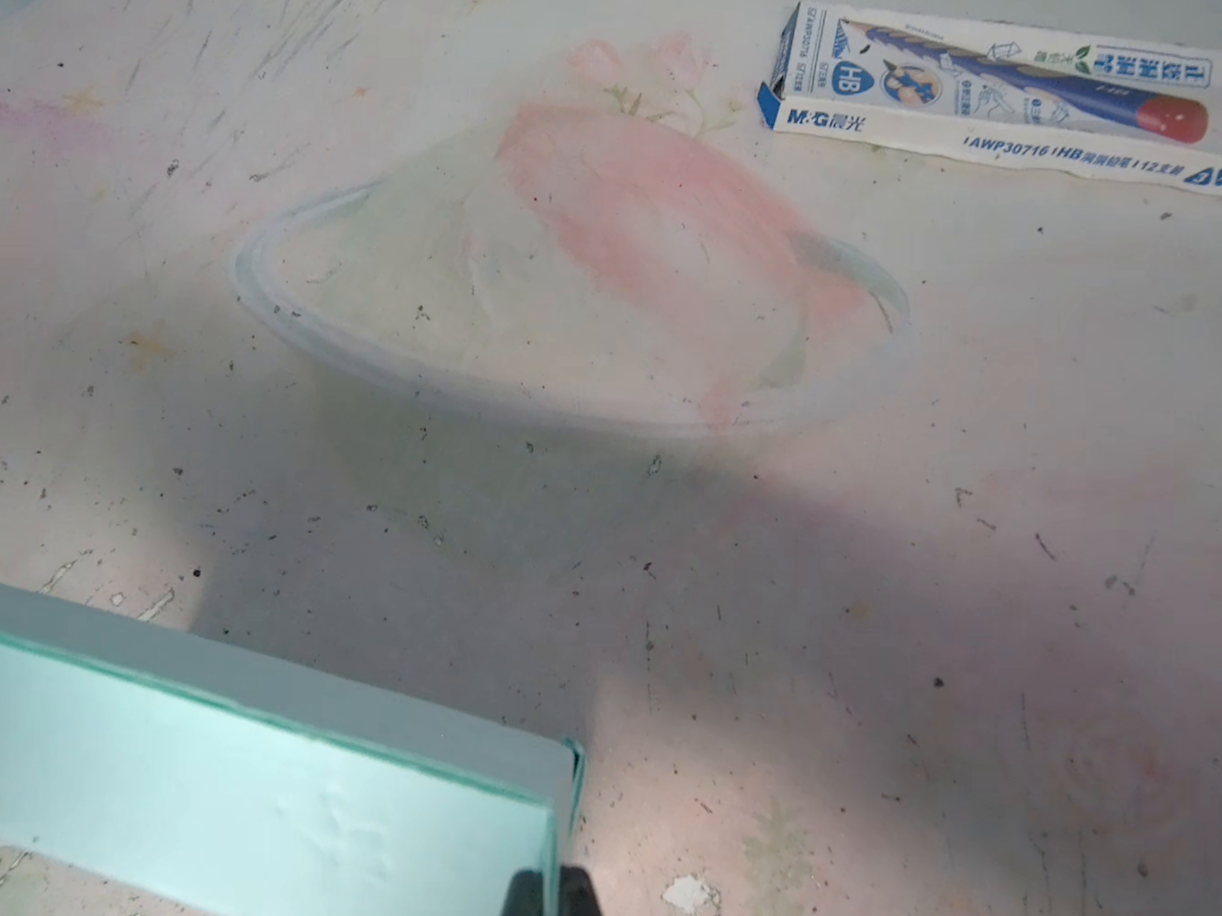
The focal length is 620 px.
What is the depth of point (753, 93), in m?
0.27
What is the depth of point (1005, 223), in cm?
24.7
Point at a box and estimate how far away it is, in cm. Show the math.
Position in the image: (996, 94)
Endpoints: (1043, 168), (1060, 31)
Span in the image = √((1060 - 1043)² + (168 - 31)²) = 138 px
True span ≈ 5.3 cm
Depth = focal length × true span / span in the image = 620 × 5.3 / 138 = 23.8 cm
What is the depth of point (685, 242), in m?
0.26
